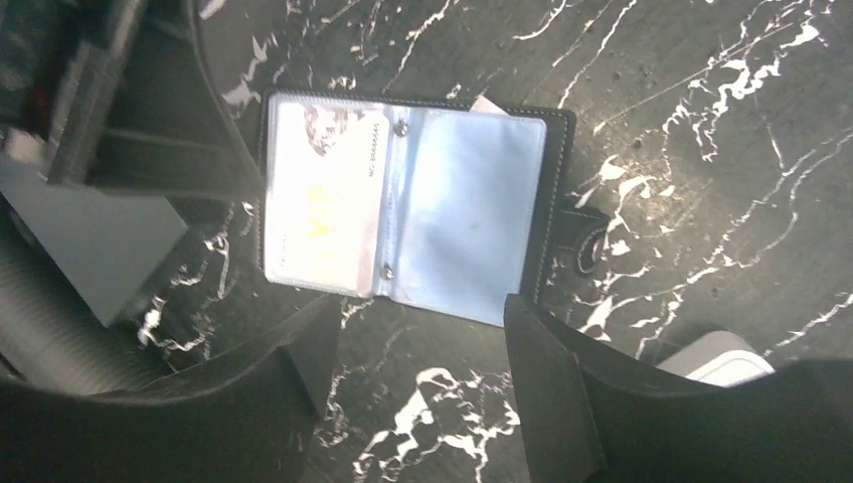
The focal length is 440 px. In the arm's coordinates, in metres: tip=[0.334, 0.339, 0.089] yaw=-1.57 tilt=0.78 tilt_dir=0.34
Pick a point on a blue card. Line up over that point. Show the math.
Blue card: at (468, 216)
Going straight down, the gripper lands at: (462, 268)
Gap right in the picture ≈ 0.002 m
Gap up in the picture ≈ 0.024 m
Picture right, in the arm's axes = (cos(yaw), sin(yaw)) = (cos(-1.57), sin(-1.57)) = (0.001, -1.000)
Picture up, in the arm's axes = (-sin(yaw), cos(yaw)) = (1.000, 0.001)
Move = gap right × picture right + gap up × picture up = 0.002 × (0.001, -1.000) + 0.024 × (1.000, 0.001) = (0.024, -0.002) m
Goal = tip + move = (0.334, 0.339) + (0.024, -0.002) = (0.358, 0.337) m
Length of the move = √(0.024² + (-0.002)²) = 0.024 m
Lined up before the move (within 0.02 m)? 0.024 ≥ 0.02, so no
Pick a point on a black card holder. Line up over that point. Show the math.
Black card holder: at (558, 181)
Going straight down, the gripper lands at: (462, 268)
Gap right in the picture ≈ 0.042 m
Gap up in the picture ≈ 0.040 m
Picture right, in the arm's axes = (cos(yaw), sin(yaw)) = (cos(-1.57), sin(-1.57)) = (0.001, -1.000)
Picture up, in the arm's axes = (-sin(yaw), cos(yaw)) = (1.000, 0.001)
Move = gap right × picture right + gap up × picture up = 0.042 × (0.001, -1.000) + 0.040 × (1.000, 0.001) = (0.040, -0.042) m
Goal = tip + move = (0.334, 0.339) + (0.040, -0.042) = (0.374, 0.297) m
Length of the move = √(0.040² + (-0.042)²) = 0.058 m
Lined up before the move (within 0.02 m)? 0.058 ≥ 0.02, so no
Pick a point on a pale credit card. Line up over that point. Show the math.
Pale credit card: at (322, 201)
Going straight down, the gripper lands at: (462, 268)
Gap right in the picture ≈ -0.068 m
Gap up in the picture ≈ 0.031 m
Picture right, in the arm's axes = (cos(yaw), sin(yaw)) = (cos(-1.57), sin(-1.57)) = (0.001, -1.000)
Picture up, in the arm's axes = (-sin(yaw), cos(yaw)) = (1.000, 0.001)
Move = gap right × picture right + gap up × picture up = -0.068 × (0.001, -1.000) + 0.031 × (1.000, 0.001) = (0.031, 0.068) m
Goal = tip + move = (0.334, 0.339) + (0.031, 0.068) = (0.365, 0.407) m
Length of the move = √(0.031² + 0.068²) = 0.075 m
Lined up before the move (within 0.02 m)? 0.075 ≥ 0.02, so no
